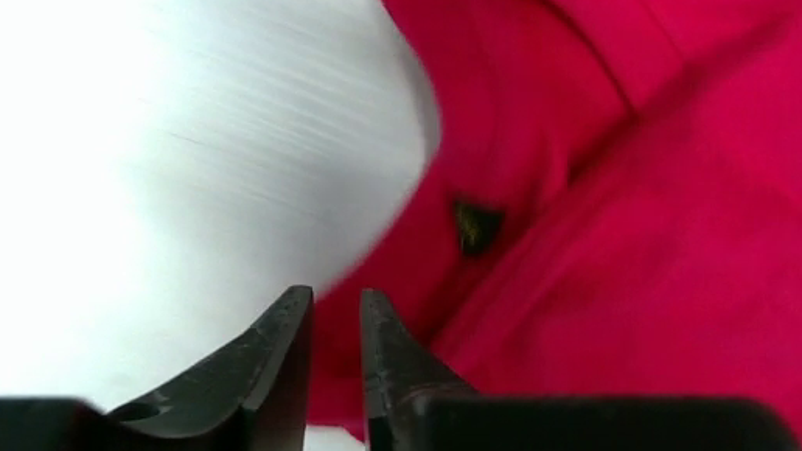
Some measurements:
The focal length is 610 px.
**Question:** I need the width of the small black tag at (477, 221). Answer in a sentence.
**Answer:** Width-wise, the small black tag at (477, 221) comes in at 0.012 metres.

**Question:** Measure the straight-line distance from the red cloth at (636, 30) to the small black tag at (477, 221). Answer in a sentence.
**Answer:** The estimated distance from the small black tag at (477, 221) to the red cloth at (636, 30) is 0.062 metres.

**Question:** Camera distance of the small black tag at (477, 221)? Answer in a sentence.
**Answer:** The z-distance from the camera to the small black tag at (477, 221) is 0.171 metres.

